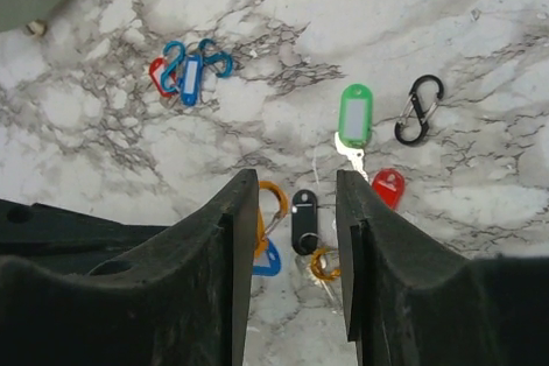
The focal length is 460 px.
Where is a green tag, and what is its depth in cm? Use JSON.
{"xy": [356, 111], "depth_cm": 33.6}
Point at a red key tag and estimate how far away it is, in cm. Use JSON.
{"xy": [389, 181], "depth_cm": 31.8}
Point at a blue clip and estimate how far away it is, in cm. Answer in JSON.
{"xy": [271, 271], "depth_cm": 34.8}
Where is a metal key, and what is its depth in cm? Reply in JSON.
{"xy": [356, 155], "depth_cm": 33.6}
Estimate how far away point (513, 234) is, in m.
0.28
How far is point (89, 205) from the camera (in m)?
0.47
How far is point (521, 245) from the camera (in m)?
0.27
